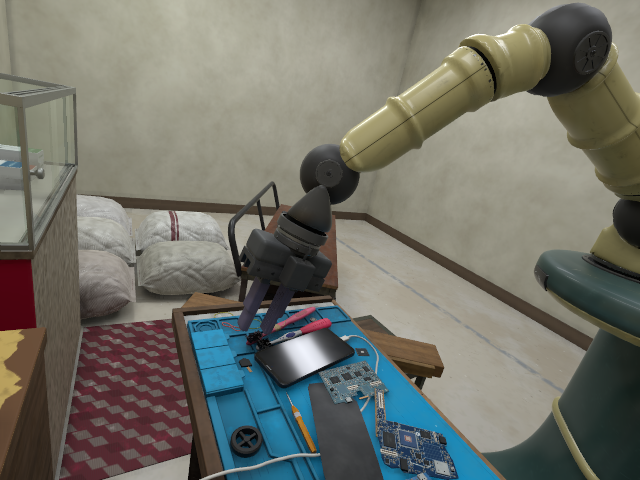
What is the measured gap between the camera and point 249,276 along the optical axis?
145.6 cm

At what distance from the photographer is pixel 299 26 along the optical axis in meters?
3.15

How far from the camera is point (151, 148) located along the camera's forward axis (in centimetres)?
297.1

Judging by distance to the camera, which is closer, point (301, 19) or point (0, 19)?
point (0, 19)

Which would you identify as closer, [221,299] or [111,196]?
[221,299]

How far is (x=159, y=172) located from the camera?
3.07 m

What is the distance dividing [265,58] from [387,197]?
6.522ft

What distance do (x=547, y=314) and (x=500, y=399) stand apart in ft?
3.93

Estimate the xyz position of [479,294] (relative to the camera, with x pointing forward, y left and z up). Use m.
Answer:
(2.852, -1.347, -0.460)

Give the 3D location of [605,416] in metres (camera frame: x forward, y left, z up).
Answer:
(0.647, -0.547, -0.338)

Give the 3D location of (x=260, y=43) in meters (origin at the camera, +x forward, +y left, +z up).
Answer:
(3.055, 0.538, 1.777)

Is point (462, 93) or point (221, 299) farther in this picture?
point (221, 299)

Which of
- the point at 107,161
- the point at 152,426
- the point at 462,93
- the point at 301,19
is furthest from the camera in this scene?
the point at 301,19

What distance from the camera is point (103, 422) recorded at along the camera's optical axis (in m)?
1.12

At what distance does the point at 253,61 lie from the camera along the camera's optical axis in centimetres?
308.5

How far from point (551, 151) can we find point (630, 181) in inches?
96.10

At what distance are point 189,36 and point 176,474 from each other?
3.04 metres

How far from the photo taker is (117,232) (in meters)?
1.93

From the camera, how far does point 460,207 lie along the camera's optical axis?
3175mm

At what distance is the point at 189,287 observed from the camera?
1879 mm

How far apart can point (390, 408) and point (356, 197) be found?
12.628ft

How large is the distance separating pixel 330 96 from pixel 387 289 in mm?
2169

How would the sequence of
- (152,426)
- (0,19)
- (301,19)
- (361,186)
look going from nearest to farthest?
(152,426), (0,19), (301,19), (361,186)
